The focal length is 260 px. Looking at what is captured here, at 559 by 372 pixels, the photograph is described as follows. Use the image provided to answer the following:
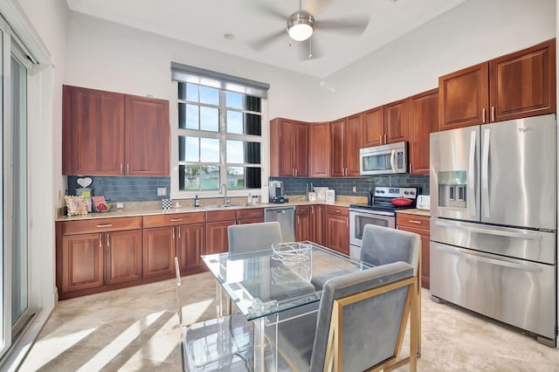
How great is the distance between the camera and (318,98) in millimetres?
5504

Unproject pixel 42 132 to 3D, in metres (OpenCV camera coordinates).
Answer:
(-2.31, -0.52, 2.50)

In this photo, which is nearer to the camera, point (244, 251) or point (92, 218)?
point (244, 251)

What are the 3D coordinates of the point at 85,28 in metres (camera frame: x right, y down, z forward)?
(-2.56, -2.07, 3.38)

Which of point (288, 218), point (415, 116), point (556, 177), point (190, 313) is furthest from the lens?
point (288, 218)

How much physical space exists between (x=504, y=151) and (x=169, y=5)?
408 cm

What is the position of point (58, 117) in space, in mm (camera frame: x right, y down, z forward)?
(-2450, -762, 2852)

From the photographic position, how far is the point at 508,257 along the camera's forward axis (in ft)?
7.26

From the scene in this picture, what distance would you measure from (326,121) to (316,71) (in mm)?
1084

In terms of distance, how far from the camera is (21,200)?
7.56 ft

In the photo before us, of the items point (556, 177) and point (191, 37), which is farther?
point (191, 37)

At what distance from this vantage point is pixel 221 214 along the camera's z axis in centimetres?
369

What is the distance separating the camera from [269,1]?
10.3ft

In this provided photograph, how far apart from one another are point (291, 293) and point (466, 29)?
12.7ft

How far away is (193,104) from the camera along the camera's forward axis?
4199 mm

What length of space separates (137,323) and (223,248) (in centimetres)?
146

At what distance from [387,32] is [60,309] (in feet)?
17.8

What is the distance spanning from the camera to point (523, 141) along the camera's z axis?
213 centimetres

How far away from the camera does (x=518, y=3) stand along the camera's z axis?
279 cm

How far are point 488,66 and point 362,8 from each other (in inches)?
68.1

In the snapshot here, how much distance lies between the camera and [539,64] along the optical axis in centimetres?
211

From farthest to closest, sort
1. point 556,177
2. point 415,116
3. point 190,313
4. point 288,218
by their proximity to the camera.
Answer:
point 288,218 > point 415,116 > point 190,313 > point 556,177
